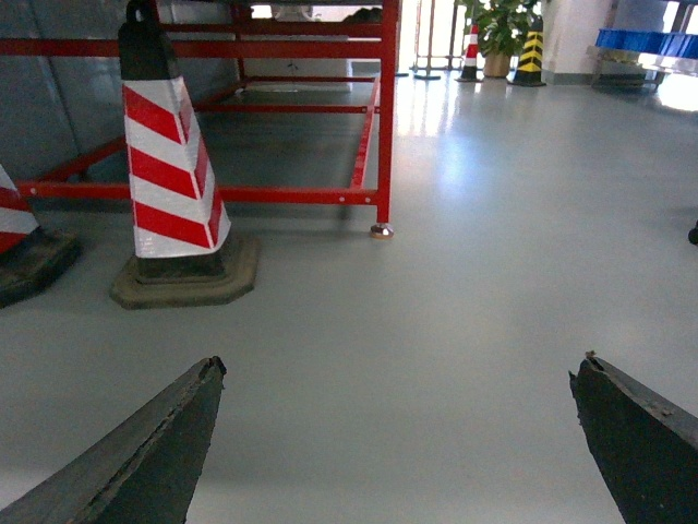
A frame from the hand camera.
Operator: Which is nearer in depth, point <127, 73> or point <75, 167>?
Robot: Closer: point <127, 73>
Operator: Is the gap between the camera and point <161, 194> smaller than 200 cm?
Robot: Yep
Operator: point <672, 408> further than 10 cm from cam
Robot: Nope
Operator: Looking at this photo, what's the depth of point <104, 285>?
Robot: 117.7 cm, roughly.
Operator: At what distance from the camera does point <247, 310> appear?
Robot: It's about 107.6 cm away.
